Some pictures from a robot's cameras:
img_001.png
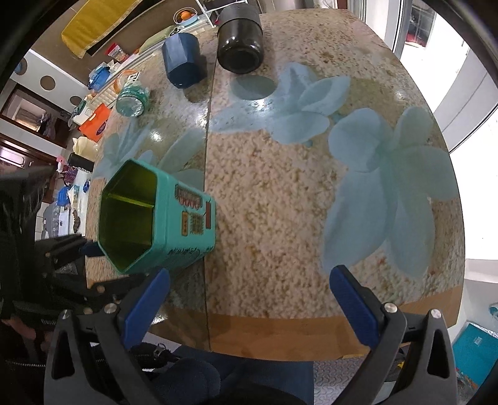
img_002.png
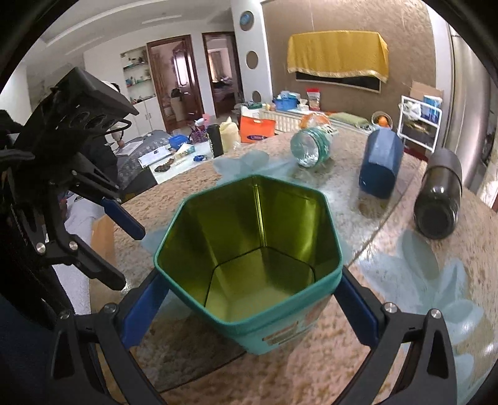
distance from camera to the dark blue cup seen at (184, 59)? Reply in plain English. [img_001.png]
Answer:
20.6 cm from the camera.
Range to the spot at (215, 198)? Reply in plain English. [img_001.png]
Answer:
It's about 20.6 cm away.
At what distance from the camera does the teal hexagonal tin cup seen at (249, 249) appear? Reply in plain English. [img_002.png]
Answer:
16.4 cm, roughly.
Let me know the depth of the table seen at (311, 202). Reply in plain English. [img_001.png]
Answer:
It's roughly 17.6 cm from the lens.
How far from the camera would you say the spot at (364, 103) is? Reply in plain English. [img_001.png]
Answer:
It's about 17.2 cm away.
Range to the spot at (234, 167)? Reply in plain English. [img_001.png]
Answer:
Close to 20.5 cm.
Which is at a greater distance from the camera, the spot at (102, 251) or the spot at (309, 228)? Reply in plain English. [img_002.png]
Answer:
The spot at (102, 251), by depth.
